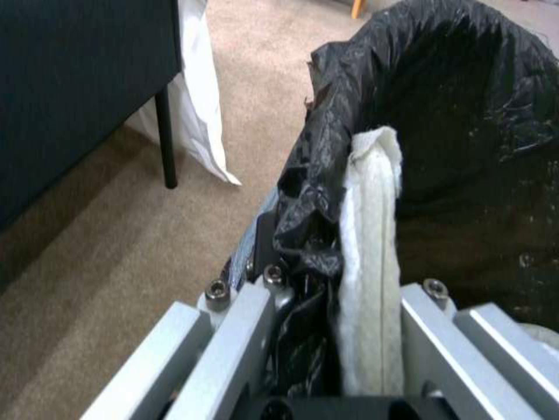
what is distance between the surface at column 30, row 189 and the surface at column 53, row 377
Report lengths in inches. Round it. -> Just about 8 in.
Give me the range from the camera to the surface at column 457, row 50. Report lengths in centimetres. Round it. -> Depth: 14 cm.
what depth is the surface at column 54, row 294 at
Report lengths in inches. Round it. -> 18 in or so.
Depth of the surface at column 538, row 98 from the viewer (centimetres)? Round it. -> It's about 15 cm away.
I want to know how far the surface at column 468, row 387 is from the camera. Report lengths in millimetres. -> 61 mm, roughly.
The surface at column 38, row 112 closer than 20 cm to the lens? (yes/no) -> No
